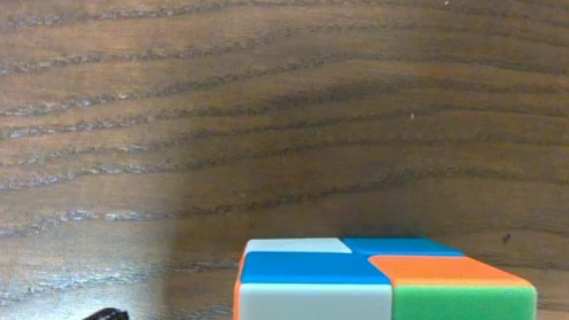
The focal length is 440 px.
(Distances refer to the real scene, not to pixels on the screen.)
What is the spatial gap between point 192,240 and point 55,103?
4.9 centimetres

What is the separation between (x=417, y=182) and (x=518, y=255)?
1.43 inches

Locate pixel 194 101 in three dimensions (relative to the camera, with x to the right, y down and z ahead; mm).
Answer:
(-23, -15, 117)

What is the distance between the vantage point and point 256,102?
0.117 meters

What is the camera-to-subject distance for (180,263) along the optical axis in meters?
0.115

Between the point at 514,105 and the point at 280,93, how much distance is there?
66mm

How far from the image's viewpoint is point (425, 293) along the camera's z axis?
0.214 ft

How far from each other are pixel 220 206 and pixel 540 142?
0.091 metres

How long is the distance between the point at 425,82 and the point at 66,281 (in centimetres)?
10.9

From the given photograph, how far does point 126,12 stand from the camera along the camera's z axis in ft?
0.386

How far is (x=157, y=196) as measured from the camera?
0.116 m

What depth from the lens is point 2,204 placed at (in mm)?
115

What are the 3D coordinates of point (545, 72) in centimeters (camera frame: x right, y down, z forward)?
(7.4, -2.5, 12.0)

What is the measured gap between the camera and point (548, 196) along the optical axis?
11.8 centimetres

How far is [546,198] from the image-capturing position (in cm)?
11.8

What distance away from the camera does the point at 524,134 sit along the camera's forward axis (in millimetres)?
119

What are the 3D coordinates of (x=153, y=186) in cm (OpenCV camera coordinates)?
(-3.4, 0.7, 11.6)

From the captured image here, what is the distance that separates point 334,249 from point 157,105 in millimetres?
60
